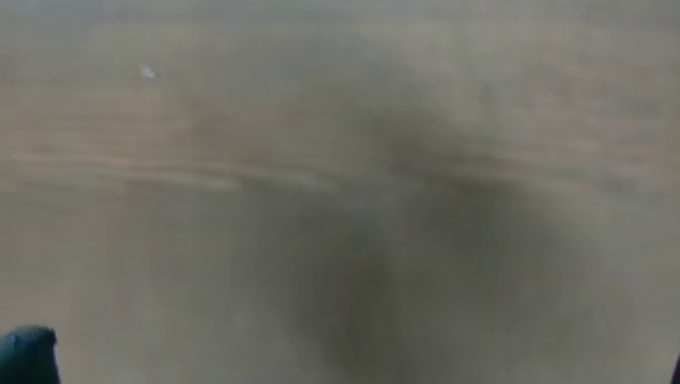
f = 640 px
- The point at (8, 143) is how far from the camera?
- 44.7 cm
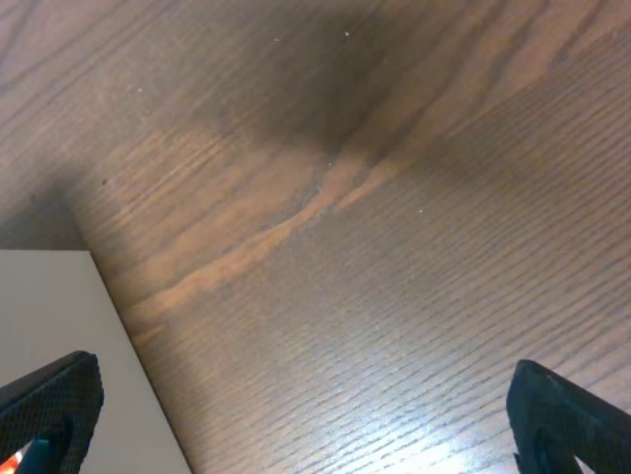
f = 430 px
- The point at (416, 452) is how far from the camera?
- 24.1 cm
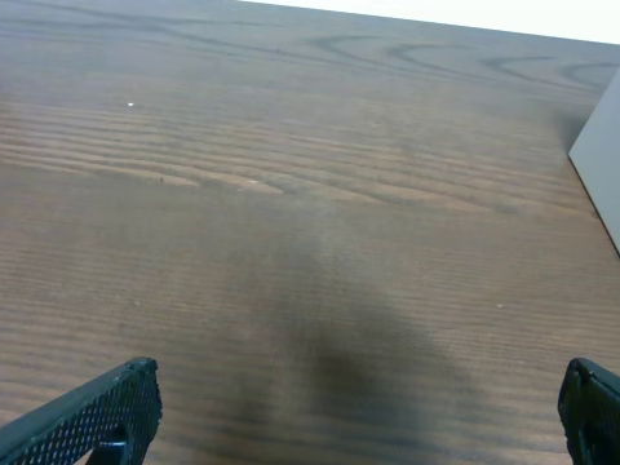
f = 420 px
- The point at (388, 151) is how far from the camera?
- 35.0 cm
